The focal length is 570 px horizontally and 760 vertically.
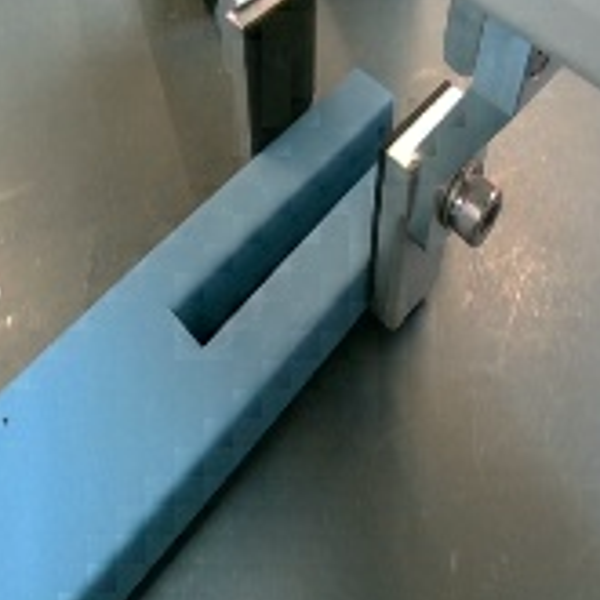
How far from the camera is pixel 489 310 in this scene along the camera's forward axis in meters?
0.144

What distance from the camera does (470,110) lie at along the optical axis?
121mm

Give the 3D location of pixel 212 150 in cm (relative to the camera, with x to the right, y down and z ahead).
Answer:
(-2.6, -3.4, 17.4)

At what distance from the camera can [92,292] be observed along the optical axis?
5.92 inches

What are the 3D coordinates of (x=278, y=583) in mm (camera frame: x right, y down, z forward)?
(-4, 44, 114)

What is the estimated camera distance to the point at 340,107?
16.2cm

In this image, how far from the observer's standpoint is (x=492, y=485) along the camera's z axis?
0.123 metres

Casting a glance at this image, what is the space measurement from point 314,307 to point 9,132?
114 millimetres

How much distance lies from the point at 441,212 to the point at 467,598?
61 millimetres

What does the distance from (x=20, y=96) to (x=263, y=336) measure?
118 mm

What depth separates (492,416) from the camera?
0.130 m

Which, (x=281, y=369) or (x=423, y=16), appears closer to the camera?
(x=281, y=369)

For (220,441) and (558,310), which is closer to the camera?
(220,441)

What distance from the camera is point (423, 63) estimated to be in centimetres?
19.1

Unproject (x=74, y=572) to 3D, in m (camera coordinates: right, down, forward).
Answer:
(-0.042, 0.038, 0.104)

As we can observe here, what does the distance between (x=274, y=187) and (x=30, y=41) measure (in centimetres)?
11.4

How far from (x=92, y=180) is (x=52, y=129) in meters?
0.024

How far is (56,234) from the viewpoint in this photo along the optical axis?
16.0cm

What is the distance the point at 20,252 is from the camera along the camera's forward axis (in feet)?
0.517

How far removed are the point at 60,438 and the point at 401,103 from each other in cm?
12.5

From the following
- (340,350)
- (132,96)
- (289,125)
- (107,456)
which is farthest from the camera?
(132,96)

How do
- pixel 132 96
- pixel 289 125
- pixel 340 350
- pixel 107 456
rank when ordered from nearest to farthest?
pixel 107 456, pixel 340 350, pixel 289 125, pixel 132 96
